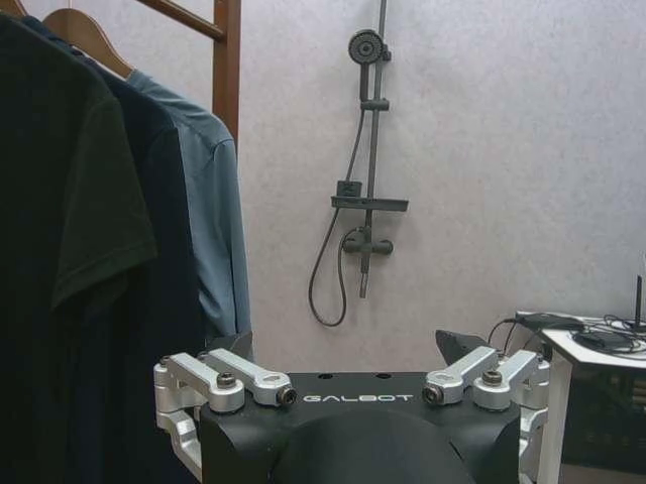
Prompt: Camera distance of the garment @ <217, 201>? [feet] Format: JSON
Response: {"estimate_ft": 1.7}

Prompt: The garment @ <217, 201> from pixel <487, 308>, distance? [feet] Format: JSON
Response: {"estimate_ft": 4.3}

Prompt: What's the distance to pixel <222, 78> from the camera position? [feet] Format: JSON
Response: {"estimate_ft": 2.5}

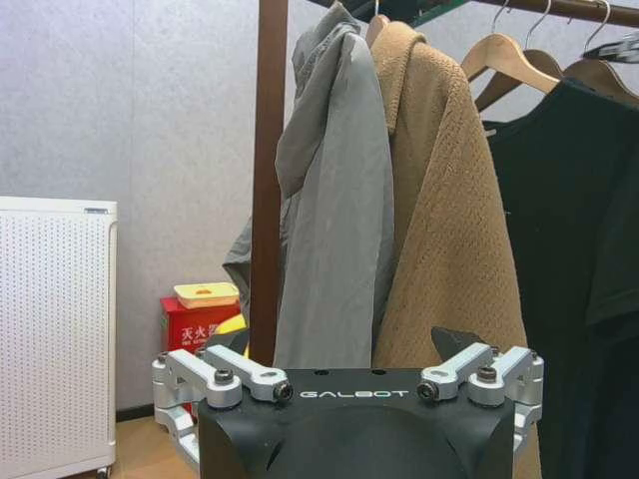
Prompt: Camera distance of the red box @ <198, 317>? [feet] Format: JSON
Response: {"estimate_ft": 5.4}

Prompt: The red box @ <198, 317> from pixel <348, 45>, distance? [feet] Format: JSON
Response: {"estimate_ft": 4.8}

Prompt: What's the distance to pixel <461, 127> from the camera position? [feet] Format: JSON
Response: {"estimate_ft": 1.1}

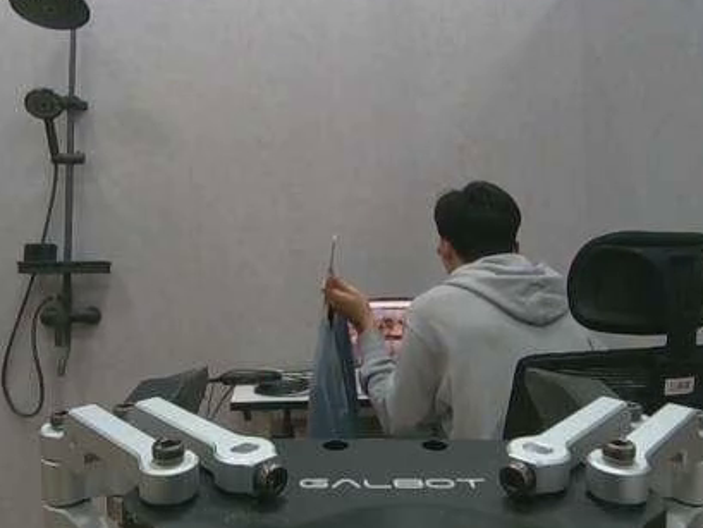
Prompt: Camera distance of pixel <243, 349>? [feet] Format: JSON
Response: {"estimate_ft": 7.7}

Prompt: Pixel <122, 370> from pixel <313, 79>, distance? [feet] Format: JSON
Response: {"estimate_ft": 4.0}

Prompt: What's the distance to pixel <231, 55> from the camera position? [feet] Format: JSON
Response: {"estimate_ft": 7.7}

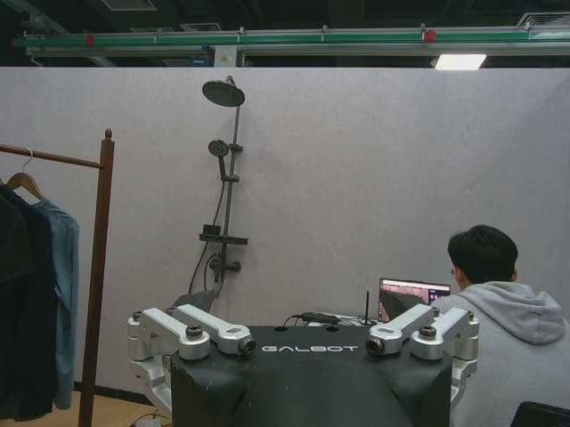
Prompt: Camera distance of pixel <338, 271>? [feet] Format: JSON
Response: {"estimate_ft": 6.7}

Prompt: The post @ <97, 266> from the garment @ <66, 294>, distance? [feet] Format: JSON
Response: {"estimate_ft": 1.0}

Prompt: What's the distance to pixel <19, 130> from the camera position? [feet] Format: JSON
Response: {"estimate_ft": 8.2}

